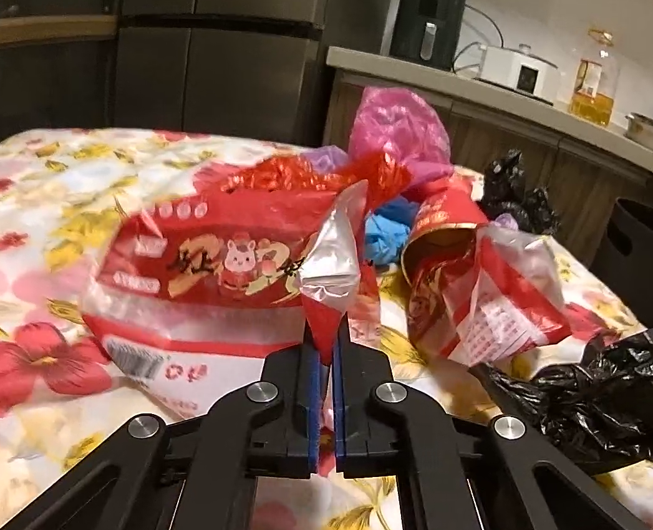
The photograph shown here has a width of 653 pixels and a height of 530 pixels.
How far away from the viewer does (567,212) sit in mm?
848

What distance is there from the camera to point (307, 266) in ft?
0.34

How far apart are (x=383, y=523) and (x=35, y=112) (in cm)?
130.4

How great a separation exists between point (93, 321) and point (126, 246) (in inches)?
1.51

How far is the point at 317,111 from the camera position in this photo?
3.088 ft

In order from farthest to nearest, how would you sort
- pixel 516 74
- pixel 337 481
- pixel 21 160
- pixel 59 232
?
pixel 516 74 → pixel 21 160 → pixel 59 232 → pixel 337 481

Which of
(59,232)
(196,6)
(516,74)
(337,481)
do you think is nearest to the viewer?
(337,481)

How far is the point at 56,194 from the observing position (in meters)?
0.26

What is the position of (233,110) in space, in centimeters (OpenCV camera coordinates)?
(-24.2, -39.6, 90.3)

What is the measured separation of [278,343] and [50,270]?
0.518 feet

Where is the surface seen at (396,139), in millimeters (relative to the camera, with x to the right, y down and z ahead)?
(58, -103, 299)

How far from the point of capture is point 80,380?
13.2 cm

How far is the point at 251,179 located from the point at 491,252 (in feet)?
0.52

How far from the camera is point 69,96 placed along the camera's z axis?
94.8 centimetres

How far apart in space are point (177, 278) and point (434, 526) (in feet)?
0.43

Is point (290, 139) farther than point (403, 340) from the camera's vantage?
Yes

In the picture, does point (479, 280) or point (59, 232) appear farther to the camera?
point (59, 232)

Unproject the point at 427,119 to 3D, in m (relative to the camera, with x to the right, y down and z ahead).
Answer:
(0.091, -0.129, 0.314)

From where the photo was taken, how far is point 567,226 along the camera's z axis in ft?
2.83

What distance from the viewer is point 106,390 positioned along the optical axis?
0.447 feet

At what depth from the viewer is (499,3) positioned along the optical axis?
3.492ft

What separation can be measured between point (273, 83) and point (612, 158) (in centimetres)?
88.6

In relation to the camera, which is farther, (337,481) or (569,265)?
(569,265)
